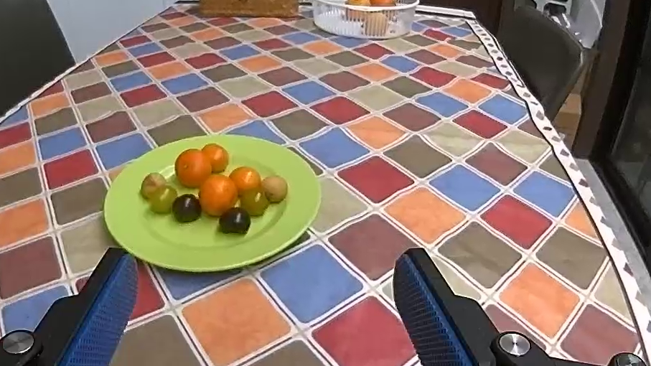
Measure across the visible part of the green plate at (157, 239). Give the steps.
True size ~ 22.1 cm
Edges: (103, 213), (320, 193)
Size in the image = sqrt((320 - 103)**2 + (213 - 193)**2) = 218 px
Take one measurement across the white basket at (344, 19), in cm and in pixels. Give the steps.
True size ~ 22.8 cm
Edges: (312, 5), (413, 16)
Size in the image = sqrt((413 - 312)**2 + (16 - 5)**2) = 102 px
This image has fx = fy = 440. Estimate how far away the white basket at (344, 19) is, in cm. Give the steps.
Depth = focal length * true size / size in the image = 440 * 22.8 / 102 = 98.4 cm
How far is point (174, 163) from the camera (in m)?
0.505
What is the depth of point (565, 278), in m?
0.336
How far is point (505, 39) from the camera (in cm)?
87.6
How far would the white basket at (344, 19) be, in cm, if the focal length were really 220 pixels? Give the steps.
Depth = focal length * true size / size in the image = 220 * 22.8 / 102 = 49.2 cm
